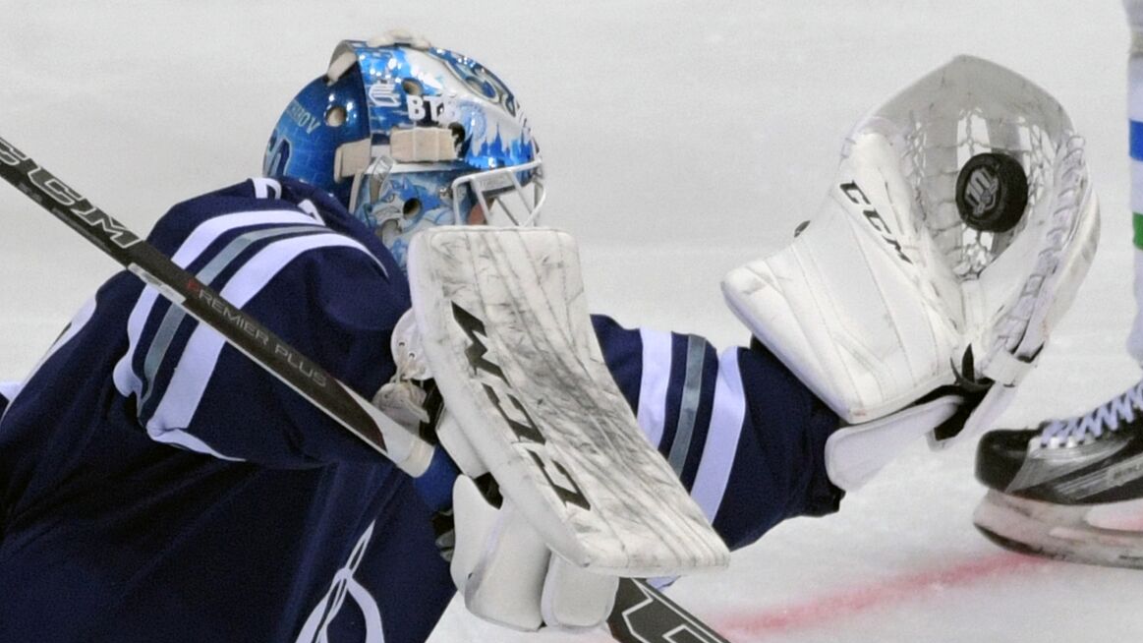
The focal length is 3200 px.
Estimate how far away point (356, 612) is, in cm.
303.3
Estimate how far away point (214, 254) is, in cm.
264.4
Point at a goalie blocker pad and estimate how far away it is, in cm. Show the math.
Position in the image: (547, 403)
Endpoints: (437, 230), (657, 573)
Apparent size = √((657 - 437)² + (573 - 230)²) = 407 px
True size ≈ 32.1 cm
Distance = focal length × true size / apparent size = 3200 × 32.1 / 407 = 252.4 cm
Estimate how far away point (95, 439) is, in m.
2.854
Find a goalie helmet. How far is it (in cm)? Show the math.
Position in the image: (412, 139)
Endpoints: (285, 111), (541, 169)
Apparent size = √((541 - 285)² + (169 - 111)²) = 262 px
True size ≈ 26.6 cm
Distance = focal length × true size / apparent size = 3200 × 26.6 / 262 = 324.9 cm
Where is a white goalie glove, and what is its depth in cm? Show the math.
Position in the image: (929, 263)
Endpoints: (829, 469), (1036, 86)
Apparent size = √((1036 - 829)² + (469 - 86)²) = 435 px
True size ≈ 42.8 cm
Distance = focal length × true size / apparent size = 3200 × 42.8 / 435 = 314.9 cm
